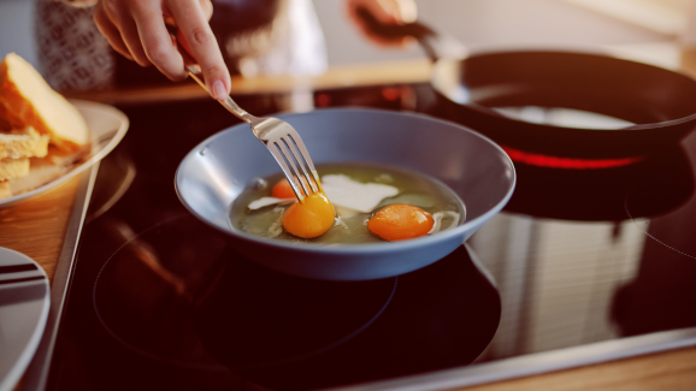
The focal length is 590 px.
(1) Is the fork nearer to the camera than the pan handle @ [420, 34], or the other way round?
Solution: fork
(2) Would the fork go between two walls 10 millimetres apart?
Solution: No.
